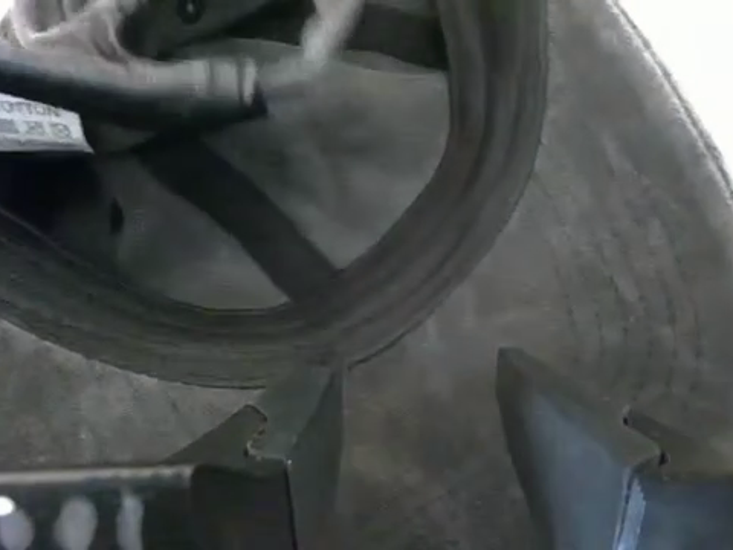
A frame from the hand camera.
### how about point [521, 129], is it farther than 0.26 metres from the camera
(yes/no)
No.

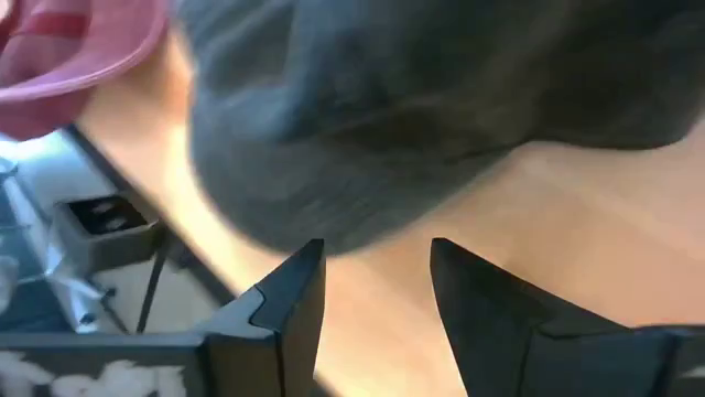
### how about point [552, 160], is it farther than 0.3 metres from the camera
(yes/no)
No.

